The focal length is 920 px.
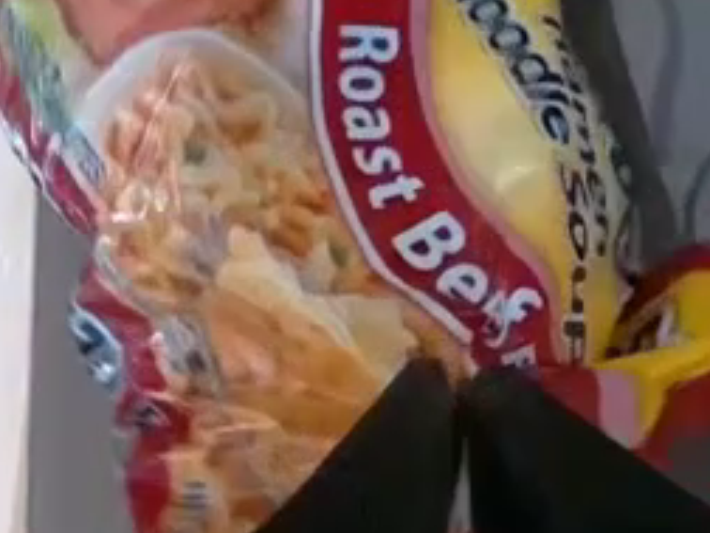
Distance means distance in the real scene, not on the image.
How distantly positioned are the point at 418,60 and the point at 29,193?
0.17 m

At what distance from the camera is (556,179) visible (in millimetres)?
120

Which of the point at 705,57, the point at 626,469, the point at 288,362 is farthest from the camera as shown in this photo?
the point at 705,57

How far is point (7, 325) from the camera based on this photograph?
10.23 inches

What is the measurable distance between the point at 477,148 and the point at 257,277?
0.03 meters

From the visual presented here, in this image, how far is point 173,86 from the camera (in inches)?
4.89

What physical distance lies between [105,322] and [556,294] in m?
0.06

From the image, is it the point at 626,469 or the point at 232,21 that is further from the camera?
the point at 232,21

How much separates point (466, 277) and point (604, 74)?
9.6 centimetres

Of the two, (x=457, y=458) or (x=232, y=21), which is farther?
(x=232, y=21)

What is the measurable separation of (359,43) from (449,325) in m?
0.04

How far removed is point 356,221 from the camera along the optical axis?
11.6 centimetres

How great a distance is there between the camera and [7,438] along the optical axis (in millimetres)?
257

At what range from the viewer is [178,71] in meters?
0.12

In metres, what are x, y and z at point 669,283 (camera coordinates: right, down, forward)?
(0.045, 0.002, 0.130)

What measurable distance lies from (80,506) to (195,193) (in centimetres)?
15.5

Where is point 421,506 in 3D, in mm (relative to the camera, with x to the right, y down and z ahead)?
(5, 18, 70)

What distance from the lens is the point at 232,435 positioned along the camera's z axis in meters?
0.11

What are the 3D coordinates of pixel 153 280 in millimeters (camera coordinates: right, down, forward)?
(-26, 2, 118)

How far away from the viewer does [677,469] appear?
0.18 meters

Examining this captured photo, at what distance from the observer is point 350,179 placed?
0.389 ft

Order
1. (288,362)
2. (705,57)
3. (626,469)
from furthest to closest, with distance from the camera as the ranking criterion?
(705,57), (288,362), (626,469)

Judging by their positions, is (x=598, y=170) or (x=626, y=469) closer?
(x=626, y=469)
